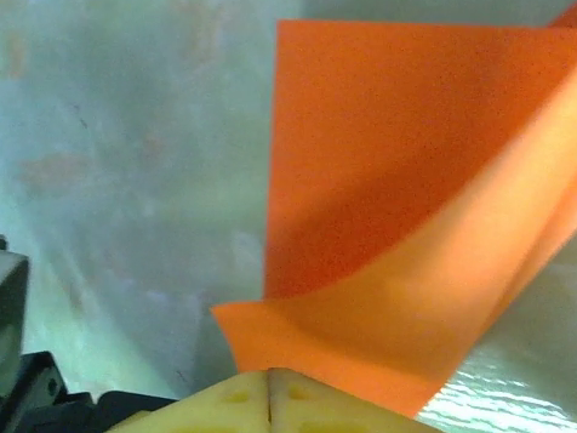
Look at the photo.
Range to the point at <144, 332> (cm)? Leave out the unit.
19.4
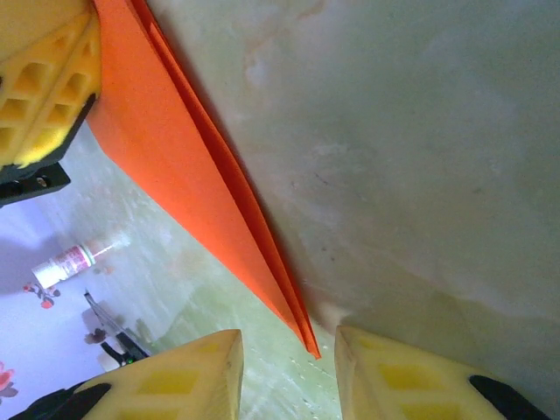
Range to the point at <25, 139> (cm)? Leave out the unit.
11.7
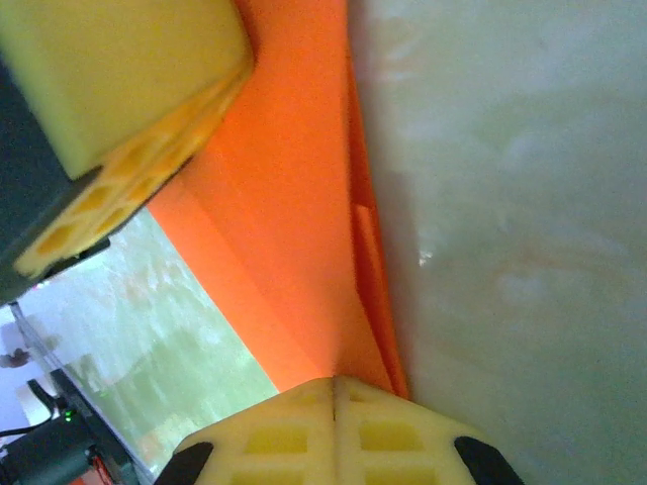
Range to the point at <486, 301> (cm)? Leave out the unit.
6.3
